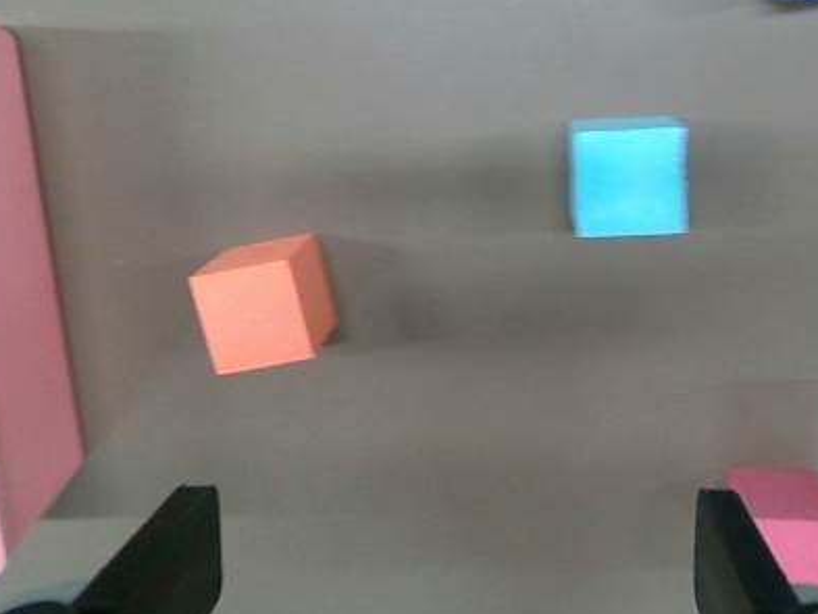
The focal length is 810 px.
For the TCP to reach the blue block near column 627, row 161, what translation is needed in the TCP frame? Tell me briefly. About 73mm to the right, 60mm up and 285mm forward.
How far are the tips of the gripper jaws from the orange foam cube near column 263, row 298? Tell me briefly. 325mm, roughly.
